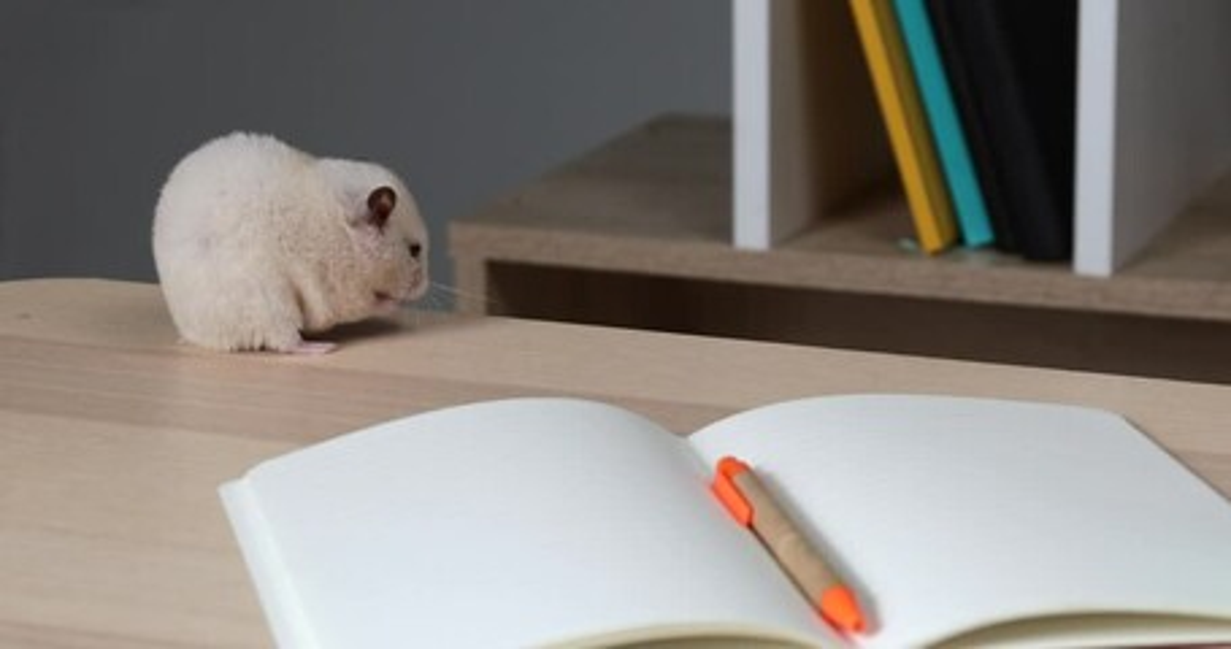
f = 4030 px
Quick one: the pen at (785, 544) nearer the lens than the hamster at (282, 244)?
yes
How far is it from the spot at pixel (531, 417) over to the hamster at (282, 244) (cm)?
21.5 cm
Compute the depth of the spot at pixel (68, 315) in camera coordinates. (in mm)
1931 mm
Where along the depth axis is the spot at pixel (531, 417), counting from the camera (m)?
1.670 m
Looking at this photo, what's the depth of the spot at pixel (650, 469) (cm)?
162.1 cm
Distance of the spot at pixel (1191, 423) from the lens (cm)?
174.4 cm
